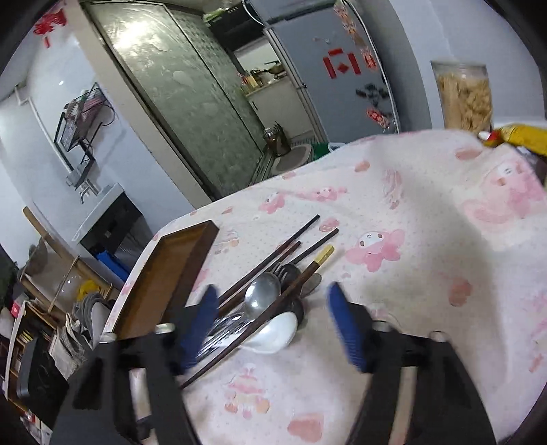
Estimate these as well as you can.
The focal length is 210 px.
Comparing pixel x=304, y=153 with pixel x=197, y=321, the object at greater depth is pixel x=304, y=153.
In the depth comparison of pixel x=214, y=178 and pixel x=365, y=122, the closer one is pixel x=365, y=122.
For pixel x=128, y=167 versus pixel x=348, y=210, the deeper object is pixel x=128, y=167.
